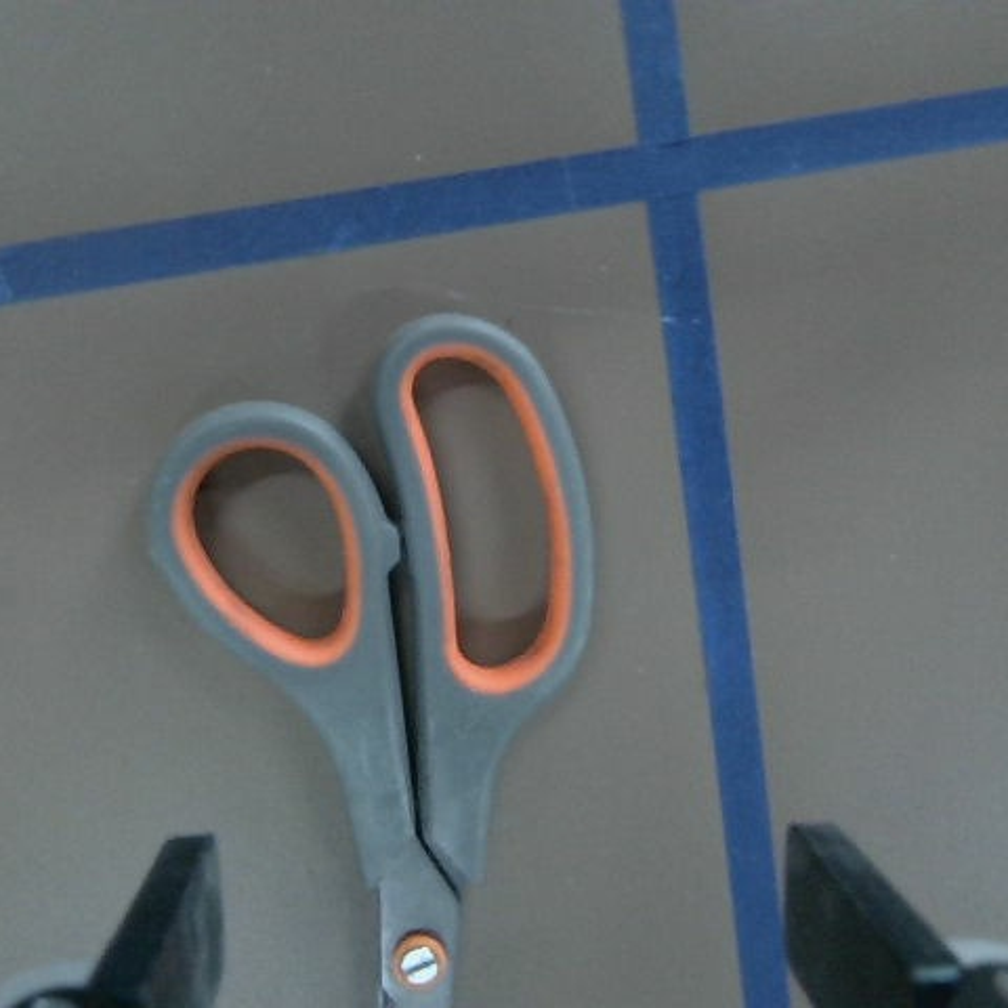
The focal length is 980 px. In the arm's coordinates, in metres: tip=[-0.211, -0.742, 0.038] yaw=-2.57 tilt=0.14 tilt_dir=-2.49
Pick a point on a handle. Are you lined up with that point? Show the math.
Handle: at (473, 704)
Going straight down, the gripper lands at: (471, 800)
Error right in the image: about 0.002 m
Error up in the image: about 0.019 m
Image right, in the arm's axes = (cos(yaw), sin(yaw)) = (cos(-2.57), sin(-2.57)) = (-0.841, -0.541)
Image up, in the arm's axes = (-sin(yaw), cos(yaw)) = (0.541, -0.841)
Move = error right * image right + error up * image up = 0.002 * (-0.841, -0.541) + 0.019 * (0.541, -0.841) = (0.009, -0.017) m
New position = tip + move = (-0.211, -0.742) + (0.009, -0.017) = (-0.202, -0.759) m
Length of the move = sqrt(0.009^2 + (-0.017)^2) = 0.019 m
Lined up (within 0.02 m)? 0.019 < 0.02, so yes
